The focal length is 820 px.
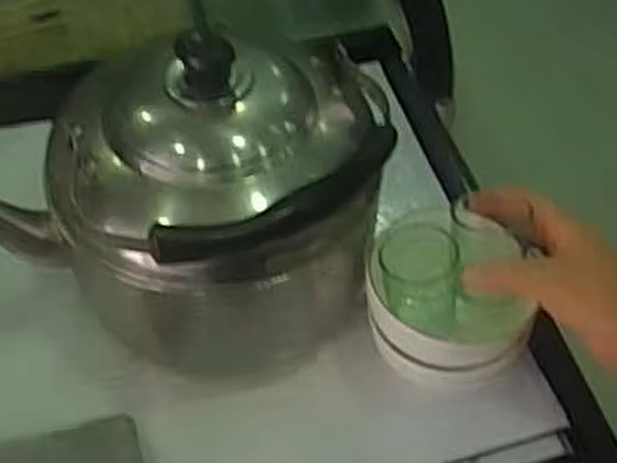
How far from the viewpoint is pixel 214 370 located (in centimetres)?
69.5

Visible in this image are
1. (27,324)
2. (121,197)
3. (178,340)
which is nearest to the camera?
(121,197)

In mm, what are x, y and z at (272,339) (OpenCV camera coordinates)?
(-31, 92, 688)

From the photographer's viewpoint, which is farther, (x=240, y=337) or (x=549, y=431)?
(x=240, y=337)

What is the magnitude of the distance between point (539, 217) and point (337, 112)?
0.149m

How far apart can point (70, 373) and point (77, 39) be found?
42.4 centimetres

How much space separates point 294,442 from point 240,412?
53mm

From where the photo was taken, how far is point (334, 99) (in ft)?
1.760

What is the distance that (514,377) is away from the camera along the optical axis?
0.582m

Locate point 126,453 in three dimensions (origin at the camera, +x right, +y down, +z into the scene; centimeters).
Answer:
(-11.9, 14.4, 52.6)

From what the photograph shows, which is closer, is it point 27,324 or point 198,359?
point 27,324

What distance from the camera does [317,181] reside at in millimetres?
490

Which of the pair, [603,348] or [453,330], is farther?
[453,330]

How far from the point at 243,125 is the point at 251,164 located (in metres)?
0.026

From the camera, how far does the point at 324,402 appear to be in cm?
68.6

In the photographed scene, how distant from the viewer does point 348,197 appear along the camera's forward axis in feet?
1.681

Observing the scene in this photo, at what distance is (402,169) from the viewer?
0.739 m

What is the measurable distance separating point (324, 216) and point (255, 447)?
10.67 inches

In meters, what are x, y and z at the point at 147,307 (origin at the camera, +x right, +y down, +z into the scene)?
(-0.108, 0.051, 0.542)

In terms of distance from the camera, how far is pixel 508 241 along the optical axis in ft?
1.830

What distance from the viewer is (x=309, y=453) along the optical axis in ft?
2.261

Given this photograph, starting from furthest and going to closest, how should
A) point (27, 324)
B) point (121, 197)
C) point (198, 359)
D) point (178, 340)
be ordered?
point (198, 359)
point (27, 324)
point (178, 340)
point (121, 197)

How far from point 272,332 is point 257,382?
0.155ft
